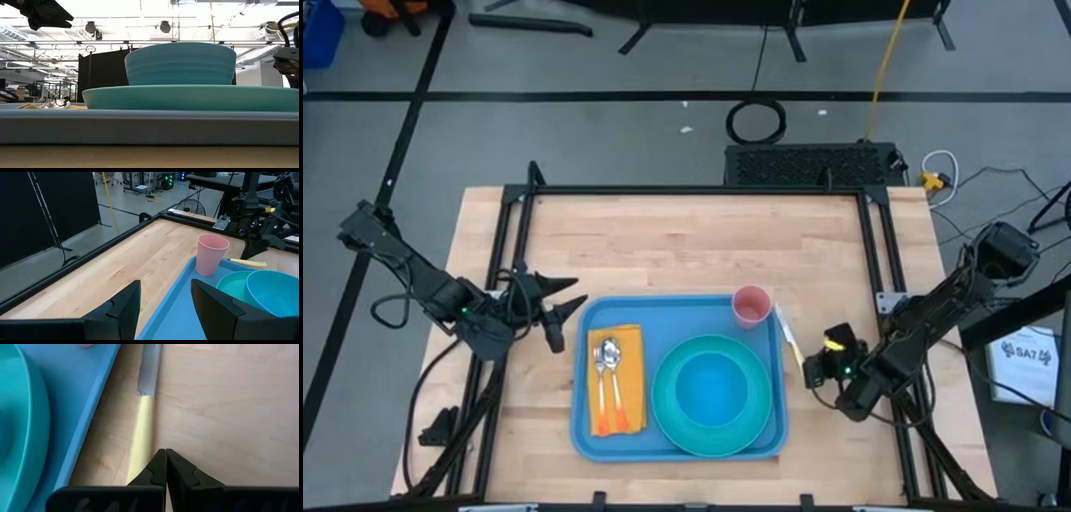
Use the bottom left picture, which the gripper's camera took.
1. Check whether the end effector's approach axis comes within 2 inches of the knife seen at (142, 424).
yes
